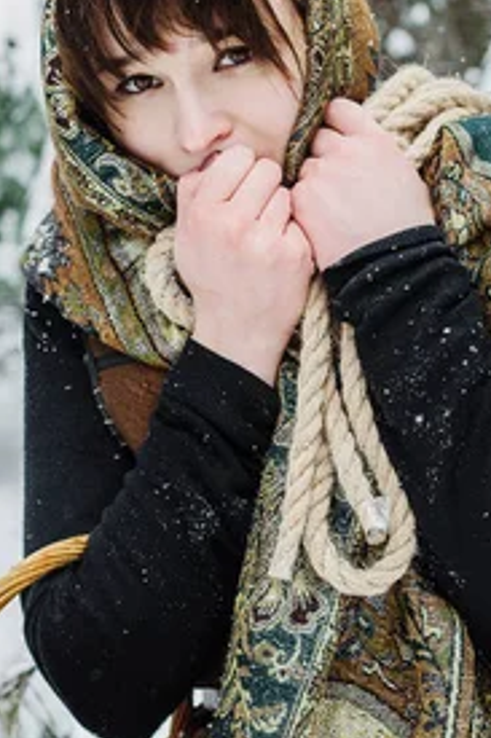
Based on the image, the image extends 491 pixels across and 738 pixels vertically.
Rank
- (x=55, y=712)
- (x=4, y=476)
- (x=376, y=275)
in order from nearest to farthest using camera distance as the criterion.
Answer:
1. (x=376, y=275)
2. (x=55, y=712)
3. (x=4, y=476)

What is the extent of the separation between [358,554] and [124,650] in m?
0.21

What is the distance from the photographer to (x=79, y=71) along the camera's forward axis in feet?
4.26

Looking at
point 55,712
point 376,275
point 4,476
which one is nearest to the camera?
point 376,275

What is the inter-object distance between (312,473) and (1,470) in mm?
4922

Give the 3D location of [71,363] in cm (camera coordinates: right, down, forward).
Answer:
(-16, 0, 140)

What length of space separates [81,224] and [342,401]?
12.3 inches

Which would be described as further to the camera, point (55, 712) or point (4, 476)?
point (4, 476)

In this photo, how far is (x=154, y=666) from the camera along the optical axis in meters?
1.24

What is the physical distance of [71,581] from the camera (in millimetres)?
1255

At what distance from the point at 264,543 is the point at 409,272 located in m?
0.24

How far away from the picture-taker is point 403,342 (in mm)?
1130

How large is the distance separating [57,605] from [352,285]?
0.36 metres

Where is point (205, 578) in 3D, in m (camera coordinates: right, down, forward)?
(-0.03, 0.17, 1.23)

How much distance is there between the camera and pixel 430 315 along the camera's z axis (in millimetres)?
1132

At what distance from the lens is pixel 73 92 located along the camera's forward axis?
4.34ft

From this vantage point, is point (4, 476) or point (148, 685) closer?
point (148, 685)

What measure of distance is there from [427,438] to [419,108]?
318mm

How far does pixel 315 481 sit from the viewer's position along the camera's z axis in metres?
1.17

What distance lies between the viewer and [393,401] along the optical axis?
44.8 inches

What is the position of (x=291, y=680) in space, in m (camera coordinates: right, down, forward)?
(0.03, 0.23, 1.16)

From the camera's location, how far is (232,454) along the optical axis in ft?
4.00

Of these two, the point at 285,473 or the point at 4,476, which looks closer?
the point at 285,473
